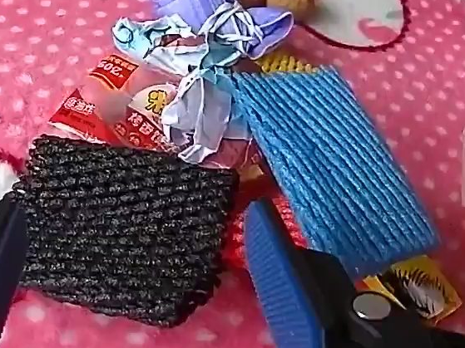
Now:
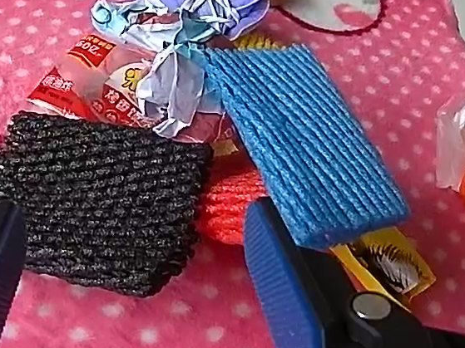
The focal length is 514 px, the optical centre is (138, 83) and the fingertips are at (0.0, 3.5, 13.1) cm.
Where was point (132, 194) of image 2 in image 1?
[157, 222]
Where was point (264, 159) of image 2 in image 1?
[294, 189]
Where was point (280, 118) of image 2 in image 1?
[309, 145]
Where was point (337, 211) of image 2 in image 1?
[367, 242]
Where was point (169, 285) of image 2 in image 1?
[195, 314]
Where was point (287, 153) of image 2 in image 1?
[316, 182]
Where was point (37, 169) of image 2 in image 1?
[59, 194]
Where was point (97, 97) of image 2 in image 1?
[120, 120]
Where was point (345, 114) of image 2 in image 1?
[373, 138]
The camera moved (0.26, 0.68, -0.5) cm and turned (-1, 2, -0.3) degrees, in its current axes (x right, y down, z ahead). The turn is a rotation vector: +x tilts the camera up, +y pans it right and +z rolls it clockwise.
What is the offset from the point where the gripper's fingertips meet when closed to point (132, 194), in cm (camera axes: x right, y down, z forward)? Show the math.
In image 1: (157, 222)
Lens distortion: too large to triangulate
Estimated depth ~ 19.9 cm
Right of the camera = (x - centre x) * depth / focal length = (132 - 138) * 19.9 / 514 = -0.2 cm
Down from the camera = (y - centre y) * depth / focal length = (194 - 83) * 19.9 / 514 = 4.3 cm
From the fingertips = (right, down, depth) - fingertips = (-0.2, 4.3, 19.9) - (0.0, 3.5, 13.1) = (-0.2, 0.8, 6.8) cm
Between the fingers? no
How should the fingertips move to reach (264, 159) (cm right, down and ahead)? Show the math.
In image 1: (294, 189)
Lens distortion: too large to triangulate
Estimated depth ~ 16.2 cm
Right of the camera ~ 4.1 cm
Down from the camera ~ 2.5 cm
From the fingertips = (right, down, depth) - fingertips = (4.1, 2.5, 16.2) - (0.0, 3.5, 13.1) = (4.1, -1.0, 3.1) cm
Between the fingers? no
